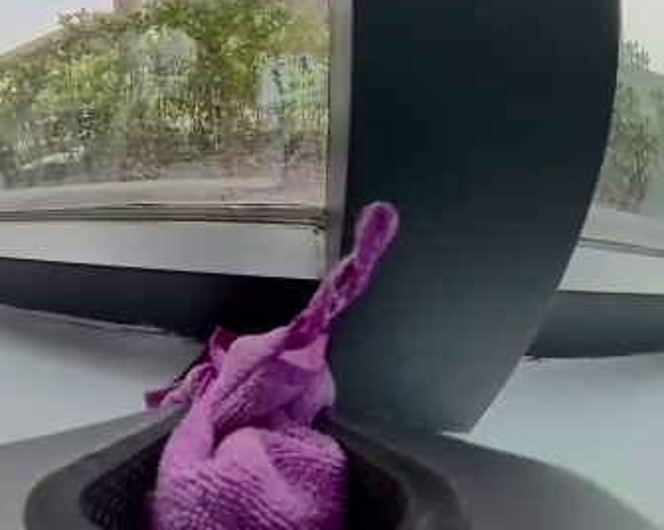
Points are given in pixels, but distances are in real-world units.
Q: distance between the spot at pixel <388, 362> and the spot at pixel <129, 323>?

roughly 15.1 cm

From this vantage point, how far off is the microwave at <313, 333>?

I don't see any microwave in this image.

Find a dark upright post and give the pixel.

<471, 38>

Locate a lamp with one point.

I can't spot any lamp.

How much is the distance from the spot at pixel <2, 173> to the spot at pixel <246, 24>?

Looks like 28.6 cm.

Locate the purple cloth and estimate the distance from the camera (centimetres).

<248, 491>, 6.1 cm

